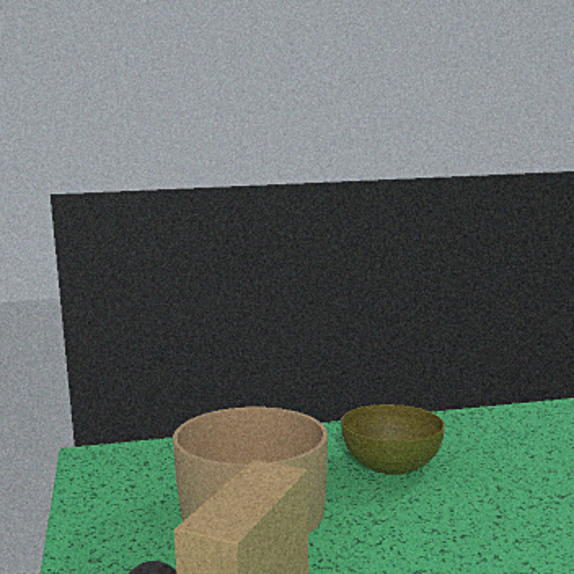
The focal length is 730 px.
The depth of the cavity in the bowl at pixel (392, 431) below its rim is 1.4in.
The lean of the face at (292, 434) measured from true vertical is 1°.
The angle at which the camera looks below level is 11°.
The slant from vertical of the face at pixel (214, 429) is 1°.
